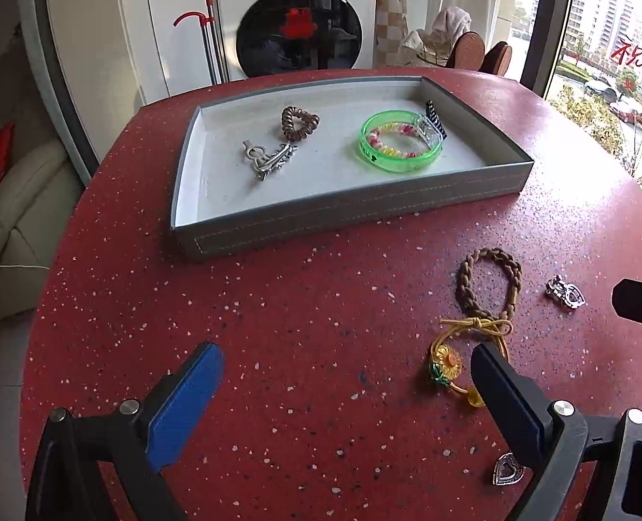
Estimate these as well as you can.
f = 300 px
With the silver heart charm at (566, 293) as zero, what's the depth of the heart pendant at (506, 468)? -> -5.5 centimeters
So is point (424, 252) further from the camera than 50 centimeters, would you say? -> no
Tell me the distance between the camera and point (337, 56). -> 100.3 centimeters
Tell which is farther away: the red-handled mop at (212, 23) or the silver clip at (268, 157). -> the red-handled mop
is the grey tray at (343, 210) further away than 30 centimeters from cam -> no
